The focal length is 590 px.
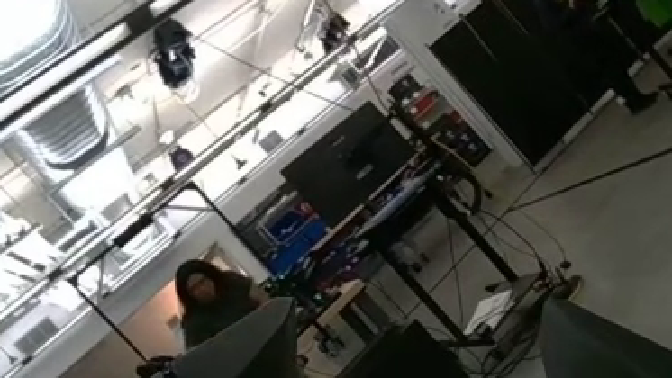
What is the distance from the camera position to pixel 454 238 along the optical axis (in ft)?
13.373

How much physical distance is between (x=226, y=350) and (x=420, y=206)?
2.927m

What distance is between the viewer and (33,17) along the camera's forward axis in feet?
8.235

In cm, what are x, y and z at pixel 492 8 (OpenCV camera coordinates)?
(117.9, -135.4, 439.2)

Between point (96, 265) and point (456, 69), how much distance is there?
298.5cm

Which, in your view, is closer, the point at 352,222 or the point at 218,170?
the point at 352,222

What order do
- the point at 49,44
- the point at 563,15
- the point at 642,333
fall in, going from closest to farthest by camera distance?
the point at 642,333 < the point at 49,44 < the point at 563,15

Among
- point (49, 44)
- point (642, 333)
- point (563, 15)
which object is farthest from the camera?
point (563, 15)

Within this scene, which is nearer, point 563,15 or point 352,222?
point 352,222

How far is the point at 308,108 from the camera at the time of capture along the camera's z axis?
4.591 metres

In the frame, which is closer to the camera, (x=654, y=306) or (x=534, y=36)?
(x=654, y=306)

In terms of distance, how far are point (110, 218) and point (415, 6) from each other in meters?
2.776

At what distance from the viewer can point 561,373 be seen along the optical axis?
93mm

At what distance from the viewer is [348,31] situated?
4588 mm

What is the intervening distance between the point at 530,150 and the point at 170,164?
8.887 feet

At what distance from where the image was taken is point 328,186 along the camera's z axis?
9.349ft

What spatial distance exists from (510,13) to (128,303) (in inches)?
139.08

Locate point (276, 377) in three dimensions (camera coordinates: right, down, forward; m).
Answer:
(-0.009, 0.028, 0.087)

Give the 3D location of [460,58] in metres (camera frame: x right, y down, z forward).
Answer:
(0.928, -0.968, 4.357)

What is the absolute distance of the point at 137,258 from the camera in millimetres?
4286

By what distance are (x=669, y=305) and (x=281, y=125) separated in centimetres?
308.3

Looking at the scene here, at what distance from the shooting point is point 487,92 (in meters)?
4.348

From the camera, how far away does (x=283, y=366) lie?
0.091 meters
